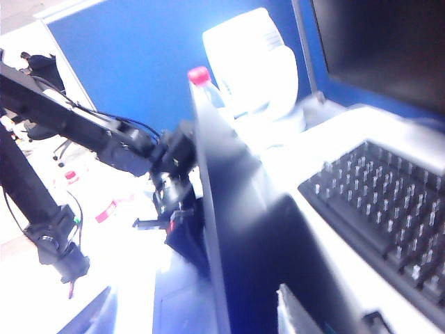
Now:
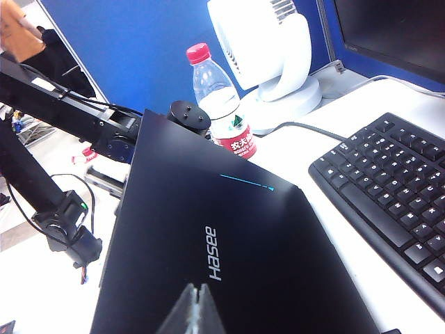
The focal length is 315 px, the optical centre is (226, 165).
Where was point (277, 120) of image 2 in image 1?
[267, 142]
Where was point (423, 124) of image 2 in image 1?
[400, 145]
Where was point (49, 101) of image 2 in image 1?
[59, 112]
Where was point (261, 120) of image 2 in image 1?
[253, 141]
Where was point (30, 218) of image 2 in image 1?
[24, 229]
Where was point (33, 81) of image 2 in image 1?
[44, 92]
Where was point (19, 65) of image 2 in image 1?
[30, 77]
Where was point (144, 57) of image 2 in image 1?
[141, 80]
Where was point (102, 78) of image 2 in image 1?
[99, 99]
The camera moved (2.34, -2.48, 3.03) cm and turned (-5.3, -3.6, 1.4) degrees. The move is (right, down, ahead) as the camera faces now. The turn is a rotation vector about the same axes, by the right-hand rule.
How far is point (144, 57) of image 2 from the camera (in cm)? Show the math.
Match in image 1: (141, 80)
Lens distortion: small
With the camera's turn undone = (141, 80) rotated by (5.3, 3.6, -1.4) degrees = (157, 51)
Parallax in x = 157 − 144 = 13 px
Pixels from centre = 157 − 226 = -69 px
Depth = (focal length × move right − pixels from centre × move ahead) / parallax = (315 × 2.34 − (-69) × 3.03) / 13 = (737.1 − (-209.07)) / 13 = 946.17 / 13 = 72.8 cm
